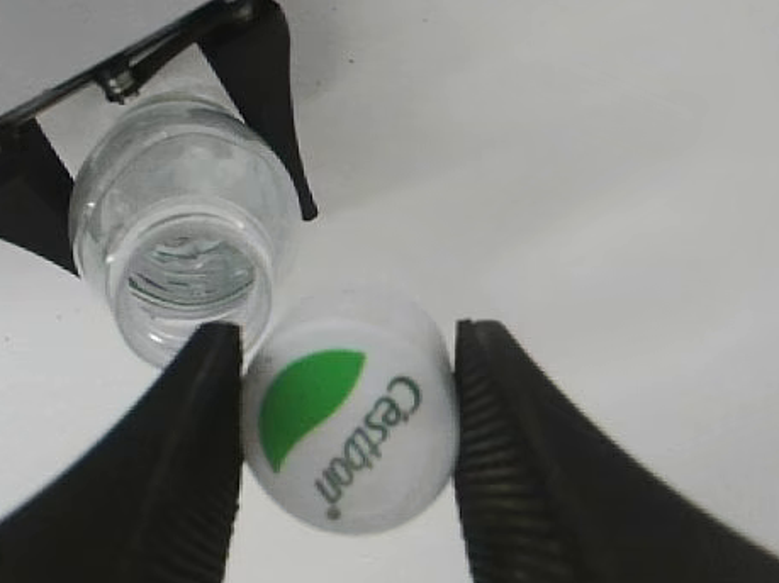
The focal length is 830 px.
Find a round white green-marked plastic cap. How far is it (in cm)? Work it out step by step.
Position in the image: (347, 429)
Opposite edges: (349, 292), (349, 534)
Size in the image = 534 − 292 = 242 px
Physical size ≈ 3.4 cm
Distance from the camera = focal length × physical size ÷ size in the image = 830 × 3.4 ÷ 242 = 11.7 cm
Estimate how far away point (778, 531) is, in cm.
39.6
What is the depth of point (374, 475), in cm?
11.6
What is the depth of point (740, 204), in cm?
38.3
